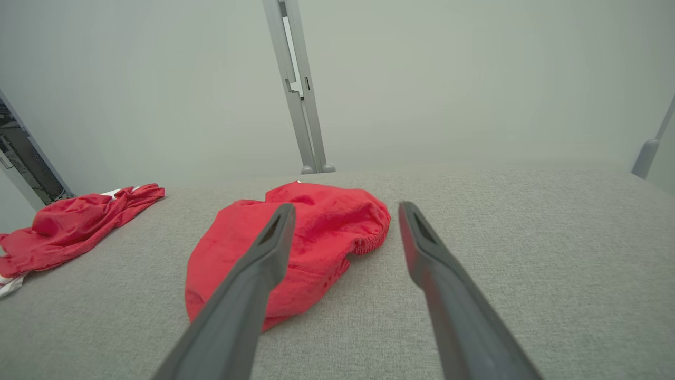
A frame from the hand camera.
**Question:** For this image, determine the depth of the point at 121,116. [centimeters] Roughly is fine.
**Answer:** approximately 80cm

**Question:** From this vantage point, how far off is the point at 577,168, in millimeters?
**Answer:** approximately 386mm

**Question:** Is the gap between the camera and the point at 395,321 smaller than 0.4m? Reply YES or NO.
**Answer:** YES

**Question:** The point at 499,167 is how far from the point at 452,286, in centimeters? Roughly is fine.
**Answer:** approximately 42cm

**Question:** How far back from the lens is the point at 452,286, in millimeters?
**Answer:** approximately 71mm

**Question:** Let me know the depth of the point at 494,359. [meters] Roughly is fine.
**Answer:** approximately 0.05m

